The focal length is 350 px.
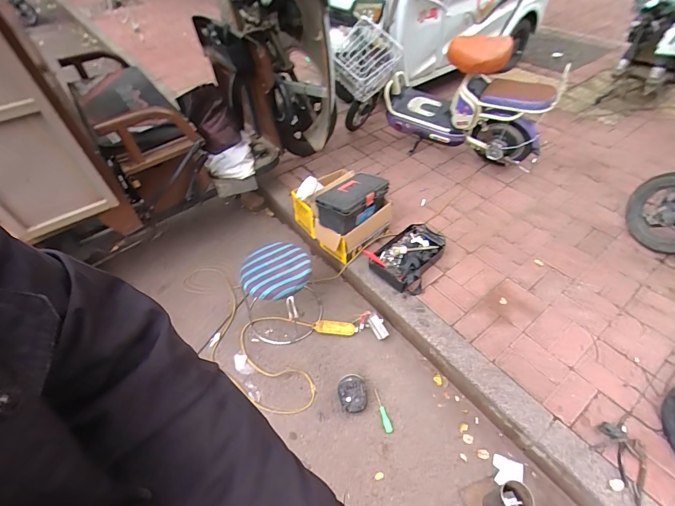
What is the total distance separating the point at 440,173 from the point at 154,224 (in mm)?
1581

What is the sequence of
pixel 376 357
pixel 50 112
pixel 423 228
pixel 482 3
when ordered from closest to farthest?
pixel 50 112 → pixel 376 357 → pixel 423 228 → pixel 482 3

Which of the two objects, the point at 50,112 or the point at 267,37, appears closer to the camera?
the point at 50,112

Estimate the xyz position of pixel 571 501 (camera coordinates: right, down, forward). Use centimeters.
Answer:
(73.7, 78.2, 109.3)

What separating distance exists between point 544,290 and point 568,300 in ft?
0.318

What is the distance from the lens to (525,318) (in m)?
1.402

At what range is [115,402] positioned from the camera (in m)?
0.237

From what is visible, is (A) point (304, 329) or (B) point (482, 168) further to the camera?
(B) point (482, 168)

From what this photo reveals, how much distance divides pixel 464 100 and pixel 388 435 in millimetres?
1553

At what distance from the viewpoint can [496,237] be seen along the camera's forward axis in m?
1.711

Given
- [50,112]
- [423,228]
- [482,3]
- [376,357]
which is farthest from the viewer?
[482,3]

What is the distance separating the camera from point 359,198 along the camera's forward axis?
1449 mm

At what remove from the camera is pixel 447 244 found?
5.541 feet

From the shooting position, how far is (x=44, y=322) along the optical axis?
186mm

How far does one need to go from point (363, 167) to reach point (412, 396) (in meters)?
1.388

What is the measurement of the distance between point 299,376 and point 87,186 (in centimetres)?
100.5

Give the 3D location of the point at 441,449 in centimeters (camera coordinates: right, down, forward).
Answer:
(37.0, 70.0, 123.6)

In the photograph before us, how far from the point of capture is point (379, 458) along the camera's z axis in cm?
122.5

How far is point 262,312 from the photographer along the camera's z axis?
1577 millimetres

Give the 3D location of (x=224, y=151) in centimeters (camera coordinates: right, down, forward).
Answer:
(-51.8, -46.7, 160.0)

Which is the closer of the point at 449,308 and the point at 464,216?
the point at 449,308

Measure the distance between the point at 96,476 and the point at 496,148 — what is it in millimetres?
2119

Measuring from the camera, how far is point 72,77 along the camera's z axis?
5.001ft
